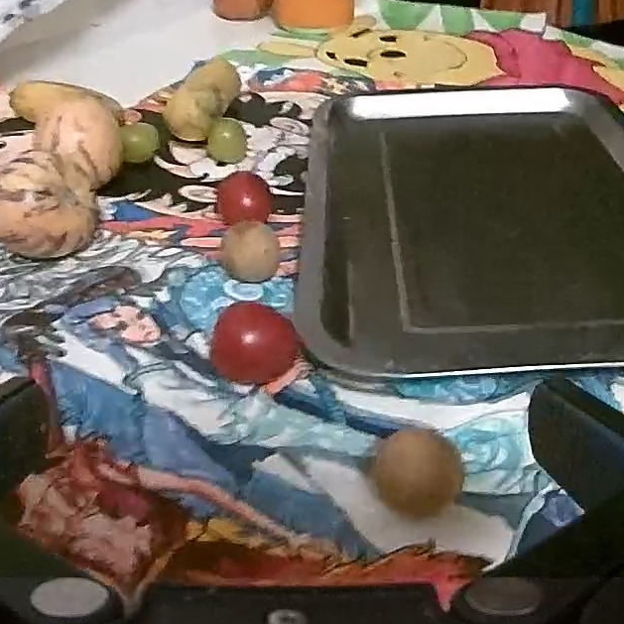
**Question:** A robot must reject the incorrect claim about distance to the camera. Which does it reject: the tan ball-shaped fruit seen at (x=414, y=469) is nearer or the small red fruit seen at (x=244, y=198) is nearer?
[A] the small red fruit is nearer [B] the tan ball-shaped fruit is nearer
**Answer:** [A]

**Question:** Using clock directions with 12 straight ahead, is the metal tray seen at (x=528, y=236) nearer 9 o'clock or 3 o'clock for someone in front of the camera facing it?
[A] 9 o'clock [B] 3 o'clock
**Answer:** [A]

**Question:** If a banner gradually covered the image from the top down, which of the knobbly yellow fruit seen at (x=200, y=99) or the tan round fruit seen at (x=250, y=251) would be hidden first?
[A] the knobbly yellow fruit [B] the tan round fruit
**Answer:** [A]

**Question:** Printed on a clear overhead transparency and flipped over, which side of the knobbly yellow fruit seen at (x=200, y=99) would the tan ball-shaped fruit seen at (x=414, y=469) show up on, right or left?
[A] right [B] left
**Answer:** [B]

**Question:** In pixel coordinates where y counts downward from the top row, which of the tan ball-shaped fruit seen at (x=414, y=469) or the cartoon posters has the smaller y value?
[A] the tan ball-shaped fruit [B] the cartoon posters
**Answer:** [B]

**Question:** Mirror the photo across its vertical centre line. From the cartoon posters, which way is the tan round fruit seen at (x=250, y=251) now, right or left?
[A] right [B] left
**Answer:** [B]

